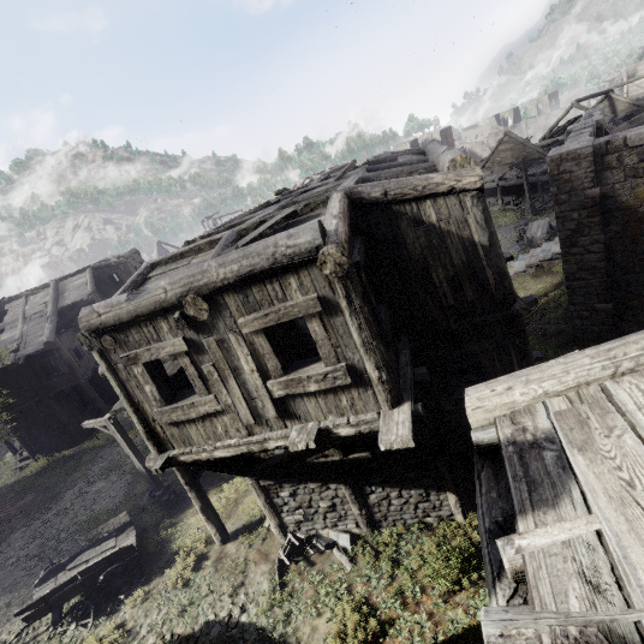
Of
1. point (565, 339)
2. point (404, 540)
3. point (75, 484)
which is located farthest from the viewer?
point (75, 484)

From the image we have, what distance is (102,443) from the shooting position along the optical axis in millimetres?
23489

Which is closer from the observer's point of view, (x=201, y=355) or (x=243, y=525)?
(x=201, y=355)

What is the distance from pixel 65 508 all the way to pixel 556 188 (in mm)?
24577

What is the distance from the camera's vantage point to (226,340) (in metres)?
6.10

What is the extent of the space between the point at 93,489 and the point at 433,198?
20.5m

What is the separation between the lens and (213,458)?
7061 millimetres

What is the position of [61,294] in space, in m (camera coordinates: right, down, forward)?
(-17.48, -1.86, 25.85)

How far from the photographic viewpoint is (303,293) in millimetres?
5529

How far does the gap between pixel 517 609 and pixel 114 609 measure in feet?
44.1

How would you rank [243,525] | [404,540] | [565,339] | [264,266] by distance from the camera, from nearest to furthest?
[264,266] < [404,540] < [243,525] < [565,339]

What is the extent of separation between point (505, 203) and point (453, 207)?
116 feet

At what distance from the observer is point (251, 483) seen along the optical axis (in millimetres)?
10266

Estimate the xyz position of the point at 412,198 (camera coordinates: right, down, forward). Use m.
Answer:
(1.63, -2.23, 6.88)

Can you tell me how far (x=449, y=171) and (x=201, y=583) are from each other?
12084 millimetres

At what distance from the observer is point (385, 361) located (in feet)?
18.9

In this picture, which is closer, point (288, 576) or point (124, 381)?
point (124, 381)

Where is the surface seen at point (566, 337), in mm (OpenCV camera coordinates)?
(10389, 613, 16330)

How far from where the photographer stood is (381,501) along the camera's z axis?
32.1 ft

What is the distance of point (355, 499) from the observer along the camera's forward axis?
32.0 ft

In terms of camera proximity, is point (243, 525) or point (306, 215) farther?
point (243, 525)

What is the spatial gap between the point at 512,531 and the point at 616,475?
79 cm

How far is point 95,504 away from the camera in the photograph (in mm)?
17448
